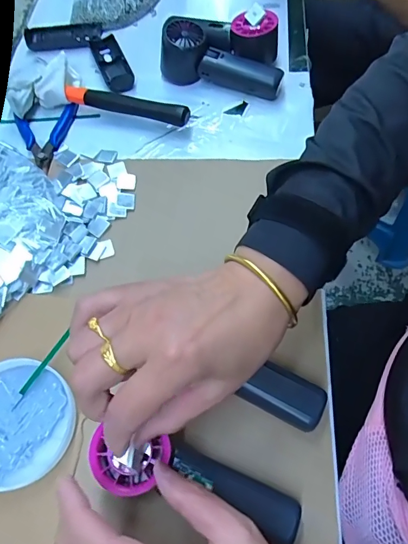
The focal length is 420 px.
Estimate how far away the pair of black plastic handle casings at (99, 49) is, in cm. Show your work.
Opposite edges: (24, 29), (134, 85)
Real size ≈ 16.9 cm
Size in pixels = √((134 - 24)² + (85 - 29)²) = 123 px
Distance = focal length · real size / size in pixels = 420 · 16.9 / 123 = 57.7 cm
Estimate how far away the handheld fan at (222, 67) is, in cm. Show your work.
Opposite edges: (160, 51), (284, 72)
Real size ≈ 15.5 cm
Size in pixels = √((284 - 160)² + (72 - 51)²) = 126 px
Distance = focal length · real size / size in pixels = 420 · 15.5 / 126 = 51.7 cm
